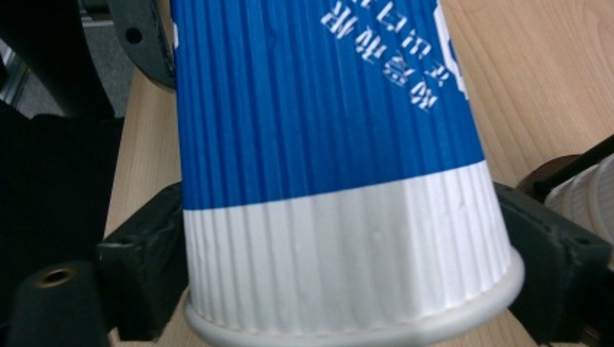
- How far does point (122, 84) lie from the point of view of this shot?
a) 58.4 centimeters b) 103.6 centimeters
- b) 103.6 centimeters
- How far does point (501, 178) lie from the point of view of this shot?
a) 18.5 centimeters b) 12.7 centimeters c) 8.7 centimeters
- a) 18.5 centimeters
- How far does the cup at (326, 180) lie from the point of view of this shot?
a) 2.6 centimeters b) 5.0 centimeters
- b) 5.0 centimeters
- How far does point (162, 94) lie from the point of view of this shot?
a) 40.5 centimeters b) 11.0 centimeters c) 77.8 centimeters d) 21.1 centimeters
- d) 21.1 centimeters
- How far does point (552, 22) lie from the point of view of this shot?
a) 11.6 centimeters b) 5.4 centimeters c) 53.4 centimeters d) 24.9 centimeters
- d) 24.9 centimeters
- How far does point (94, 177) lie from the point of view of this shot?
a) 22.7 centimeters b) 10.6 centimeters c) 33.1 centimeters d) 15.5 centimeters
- a) 22.7 centimeters
